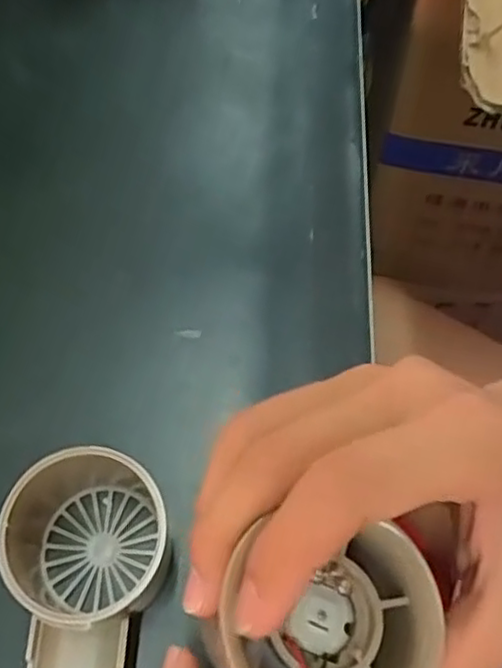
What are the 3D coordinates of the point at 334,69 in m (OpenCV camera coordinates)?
(0.050, -0.158, 0.394)

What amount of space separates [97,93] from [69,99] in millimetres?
17

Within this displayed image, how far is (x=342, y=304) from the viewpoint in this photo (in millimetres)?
341

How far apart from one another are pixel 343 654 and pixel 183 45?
344 mm

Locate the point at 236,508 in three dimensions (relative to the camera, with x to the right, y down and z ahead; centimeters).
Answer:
(-0.4, 4.5, 17.8)

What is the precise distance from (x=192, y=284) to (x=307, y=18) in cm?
20.2

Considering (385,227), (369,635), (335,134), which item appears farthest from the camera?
(385,227)

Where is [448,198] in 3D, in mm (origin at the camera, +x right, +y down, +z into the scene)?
(162, -112, 557)

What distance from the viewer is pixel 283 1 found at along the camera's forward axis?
1.366ft

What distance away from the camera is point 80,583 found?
0.268 m

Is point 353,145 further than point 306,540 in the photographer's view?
Yes

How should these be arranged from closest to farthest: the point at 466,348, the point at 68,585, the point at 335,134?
the point at 68,585 → the point at 335,134 → the point at 466,348

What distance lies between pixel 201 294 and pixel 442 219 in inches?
12.87

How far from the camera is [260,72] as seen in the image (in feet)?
1.279

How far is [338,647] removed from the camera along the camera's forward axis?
0.595 feet

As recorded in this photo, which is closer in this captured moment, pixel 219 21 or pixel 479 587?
pixel 479 587

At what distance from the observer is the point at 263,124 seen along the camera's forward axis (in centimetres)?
37.5

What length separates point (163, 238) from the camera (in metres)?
0.349

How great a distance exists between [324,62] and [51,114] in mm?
167

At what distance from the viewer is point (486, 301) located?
706 millimetres

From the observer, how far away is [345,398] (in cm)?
18.9

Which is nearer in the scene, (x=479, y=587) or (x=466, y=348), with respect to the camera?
(x=479, y=587)

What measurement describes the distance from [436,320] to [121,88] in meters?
0.310
